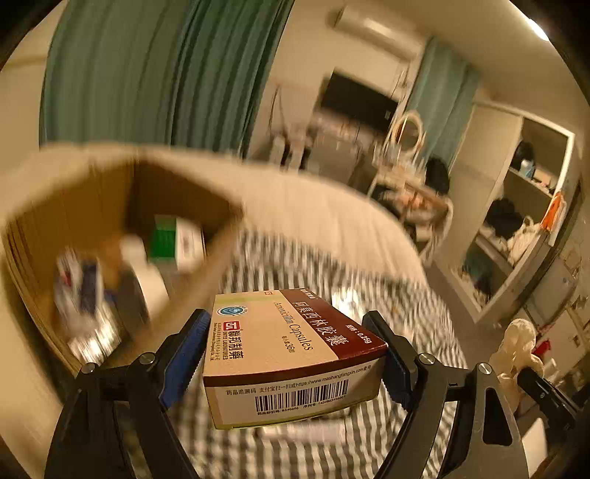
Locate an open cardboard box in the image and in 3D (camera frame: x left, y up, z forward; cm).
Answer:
[111,220], at (29.6, 5.4, 29.8)

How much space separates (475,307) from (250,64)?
3110mm

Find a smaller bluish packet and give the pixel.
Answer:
[80,292]

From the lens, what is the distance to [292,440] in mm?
198

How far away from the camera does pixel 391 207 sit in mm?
1695

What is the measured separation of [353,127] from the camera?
190.5 cm

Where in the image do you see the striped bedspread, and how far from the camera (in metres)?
(332,265), 0.444 metres

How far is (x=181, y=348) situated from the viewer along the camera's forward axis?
0.076 m

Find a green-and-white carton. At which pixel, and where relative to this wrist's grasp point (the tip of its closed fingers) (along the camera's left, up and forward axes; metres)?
(177, 241), offset (0.149, 0.050, 0.156)

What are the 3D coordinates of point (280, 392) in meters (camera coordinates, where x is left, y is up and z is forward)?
(0.002, -0.048, 0.067)

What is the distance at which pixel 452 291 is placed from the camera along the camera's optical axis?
5.903ft

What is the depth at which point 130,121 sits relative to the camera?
1143 mm

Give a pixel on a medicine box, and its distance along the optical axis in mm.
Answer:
(290, 354), 76 mm

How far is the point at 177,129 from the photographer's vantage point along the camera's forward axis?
183.8cm

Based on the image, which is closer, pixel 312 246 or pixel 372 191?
pixel 312 246

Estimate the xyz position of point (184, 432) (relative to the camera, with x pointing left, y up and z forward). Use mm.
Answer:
(111, -198, 170)

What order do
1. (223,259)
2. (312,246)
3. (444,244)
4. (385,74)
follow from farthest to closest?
(444,244), (385,74), (312,246), (223,259)

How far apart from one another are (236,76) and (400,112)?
65.20 inches

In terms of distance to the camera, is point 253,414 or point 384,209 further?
point 384,209

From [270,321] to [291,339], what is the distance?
0.067 ft

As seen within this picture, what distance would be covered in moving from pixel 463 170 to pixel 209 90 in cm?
279.7

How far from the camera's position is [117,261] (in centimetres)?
29.3
